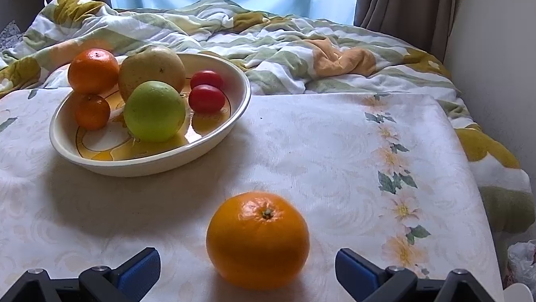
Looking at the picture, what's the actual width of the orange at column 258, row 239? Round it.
0.06m.
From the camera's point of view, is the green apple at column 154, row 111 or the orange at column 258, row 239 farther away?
The green apple.
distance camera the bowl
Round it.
0.25m.
